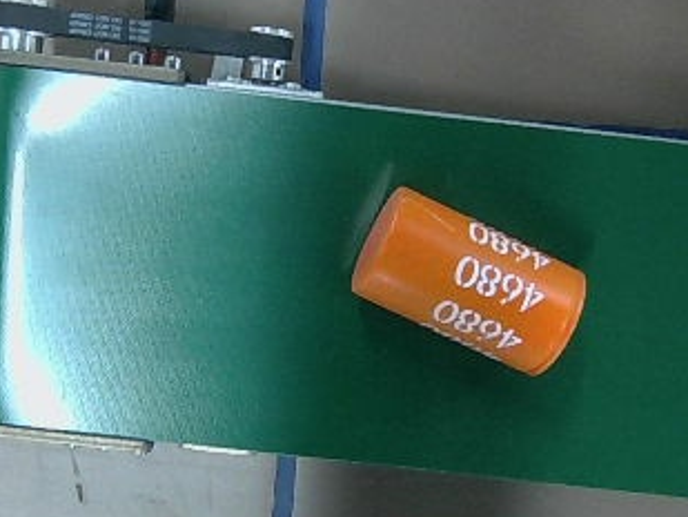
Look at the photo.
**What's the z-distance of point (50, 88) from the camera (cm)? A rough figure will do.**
41 cm

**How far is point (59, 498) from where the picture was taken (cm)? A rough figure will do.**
51 cm

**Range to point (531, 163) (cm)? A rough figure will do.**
42 cm

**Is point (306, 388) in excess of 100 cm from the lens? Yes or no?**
no

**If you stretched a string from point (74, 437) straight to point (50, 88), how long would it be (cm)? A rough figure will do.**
14 cm

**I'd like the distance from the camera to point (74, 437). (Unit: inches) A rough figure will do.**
17 in

